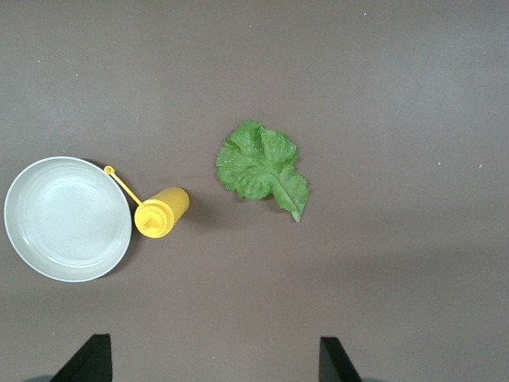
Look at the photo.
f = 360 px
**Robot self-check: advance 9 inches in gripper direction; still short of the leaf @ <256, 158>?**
yes

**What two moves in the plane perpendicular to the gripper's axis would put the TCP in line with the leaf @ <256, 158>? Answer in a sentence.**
In the end effector's frame, pointing the fingers straight at the leaf @ <256, 158> calls for a shift of 37 millimeters to the right and 102 millimeters up.

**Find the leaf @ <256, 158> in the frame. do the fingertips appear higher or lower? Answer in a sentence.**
The fingertips are lower in the frame.

